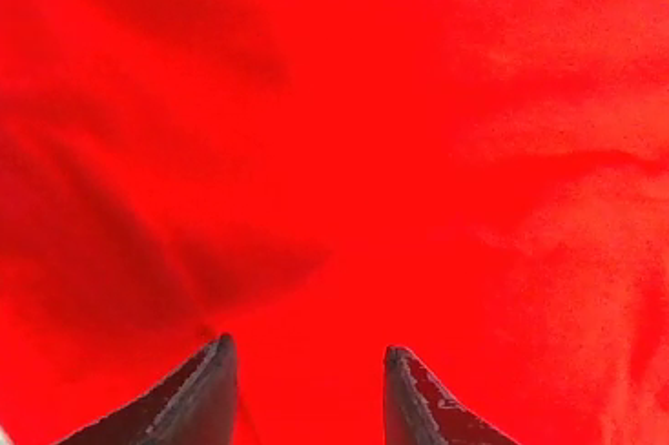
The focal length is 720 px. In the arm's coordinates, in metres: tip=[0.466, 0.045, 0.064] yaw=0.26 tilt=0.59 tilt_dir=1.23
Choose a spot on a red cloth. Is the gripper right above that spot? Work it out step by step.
Red cloth: at (591, 159)
Spot straight below the gripper: (252, 274)
Gap right in the image ≈ 0.105 m
Gap up in the image ≈ 0.024 m
Image right, in the arm's axes = (cos(yaw), sin(yaw)) = (cos(0.26), sin(0.26)) = (0.966, 0.257)
Image up, in the arm's axes = (-sin(yaw), cos(yaw)) = (-0.257, 0.966)
Move = gap right × image right + gap up × image up = 0.105 × (0.966, 0.257) + 0.024 × (-0.257, 0.966) = (0.095, 0.050) m
New position = tip + move = (0.466, 0.045) + (0.095, 0.050) = (0.561, 0.095) m
Length of the move = √(0.095² + 0.050²) = 0.107 m
Lined up (within 0.02 m)? 0.107 ≥ 0.02, so no
